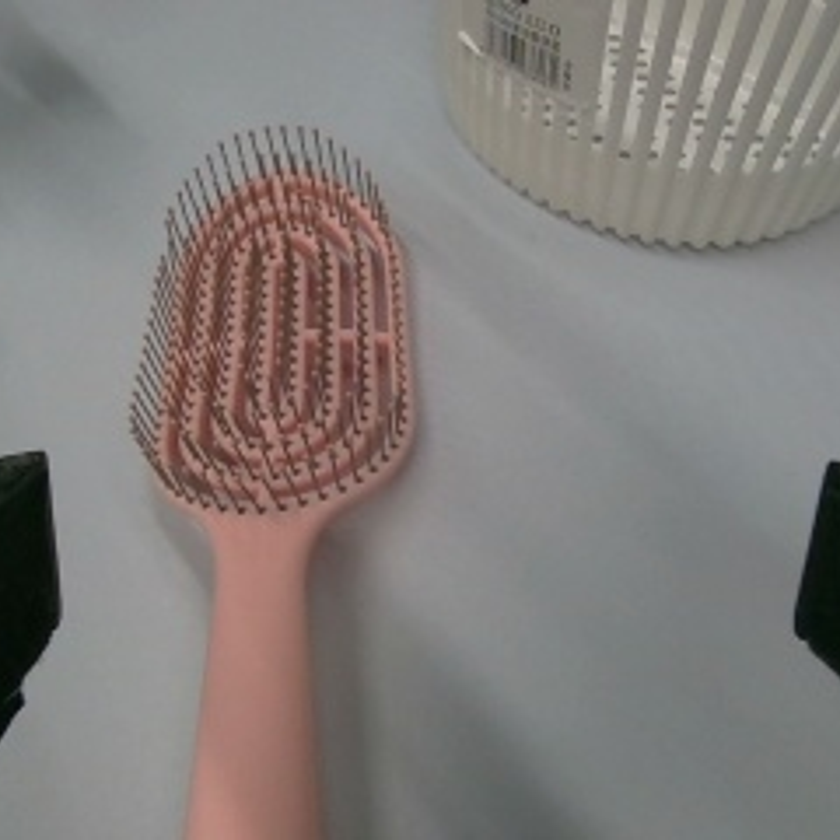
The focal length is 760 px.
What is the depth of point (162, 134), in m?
0.29
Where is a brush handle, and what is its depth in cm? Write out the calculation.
Position in the image: (253, 778)
Endpoints: (204, 679), (309, 679)
Size in the image = 309 - 204 = 105 px
Physical size: about 2.1 cm
Distance from the camera = focal length * physical size / size in the image = 760 * 2.1 / 105 = 15.2 cm
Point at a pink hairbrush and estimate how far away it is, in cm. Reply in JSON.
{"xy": [274, 414], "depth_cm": 19.5}
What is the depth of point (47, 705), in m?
0.18
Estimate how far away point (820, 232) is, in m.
0.22
